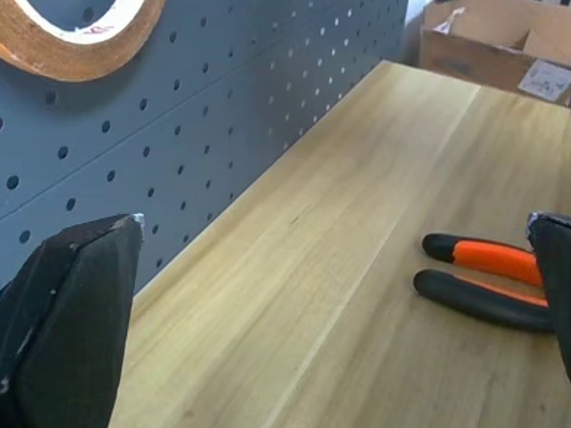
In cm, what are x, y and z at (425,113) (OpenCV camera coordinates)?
(11.5, -8.3, 47.3)

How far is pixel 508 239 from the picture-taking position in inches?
14.12

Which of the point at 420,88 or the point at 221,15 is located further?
the point at 420,88

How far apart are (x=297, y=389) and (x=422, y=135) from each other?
249 mm

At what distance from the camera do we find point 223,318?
29.6cm

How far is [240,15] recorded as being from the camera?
30.7 centimetres

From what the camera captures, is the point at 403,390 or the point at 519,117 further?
the point at 519,117

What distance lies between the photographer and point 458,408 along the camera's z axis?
0.27 m

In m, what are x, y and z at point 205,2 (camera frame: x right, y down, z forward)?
(-0.039, -0.103, 0.276)

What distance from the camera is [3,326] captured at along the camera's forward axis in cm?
6.8

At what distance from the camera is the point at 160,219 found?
0.30 m

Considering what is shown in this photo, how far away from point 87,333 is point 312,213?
0.29m

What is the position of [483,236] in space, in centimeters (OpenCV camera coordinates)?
(12.3, 1.4, 35.8)

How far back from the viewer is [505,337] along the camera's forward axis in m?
0.30

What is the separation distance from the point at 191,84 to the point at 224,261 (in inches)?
3.95

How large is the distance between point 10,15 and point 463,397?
240 mm

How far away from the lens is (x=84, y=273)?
78mm

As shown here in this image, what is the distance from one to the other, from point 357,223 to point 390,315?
7.3 cm

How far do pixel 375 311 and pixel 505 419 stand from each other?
0.08 metres

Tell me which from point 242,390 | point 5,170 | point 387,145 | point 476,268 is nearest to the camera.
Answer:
point 5,170

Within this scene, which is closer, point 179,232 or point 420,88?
point 179,232

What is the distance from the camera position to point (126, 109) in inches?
9.94

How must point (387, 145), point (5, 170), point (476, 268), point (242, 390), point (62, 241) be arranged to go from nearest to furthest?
point (62, 241)
point (5, 170)
point (242, 390)
point (476, 268)
point (387, 145)
